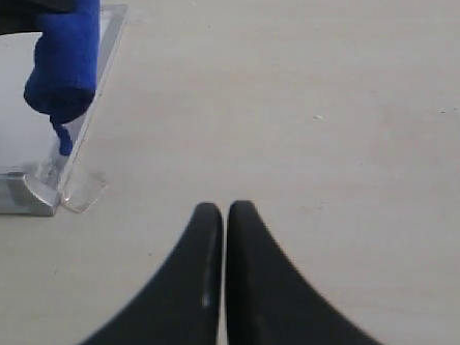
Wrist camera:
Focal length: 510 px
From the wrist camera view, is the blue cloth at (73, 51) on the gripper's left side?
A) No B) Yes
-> B
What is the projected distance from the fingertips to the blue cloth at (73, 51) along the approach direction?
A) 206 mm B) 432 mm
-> A
